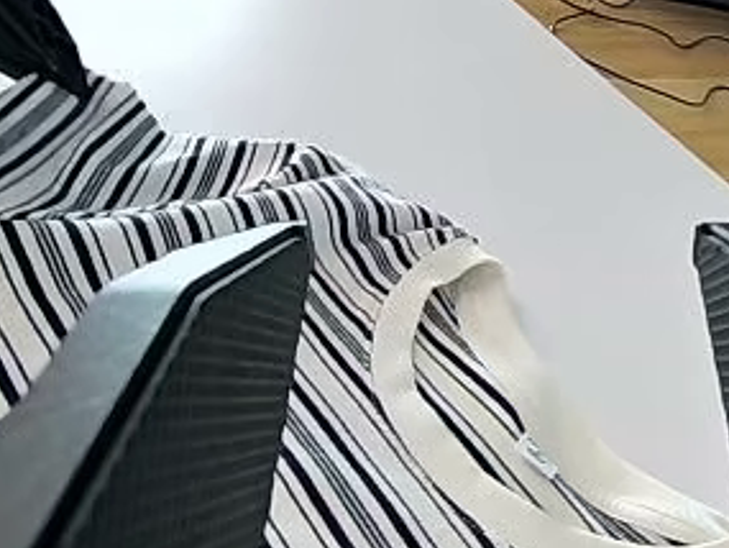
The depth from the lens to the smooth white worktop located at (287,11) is 0.470 m.
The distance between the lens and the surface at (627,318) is 0.341 m.
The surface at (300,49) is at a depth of 0.439 m.
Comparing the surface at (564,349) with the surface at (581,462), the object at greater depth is the surface at (564,349).
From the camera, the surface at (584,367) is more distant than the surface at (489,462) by 0.051 m.
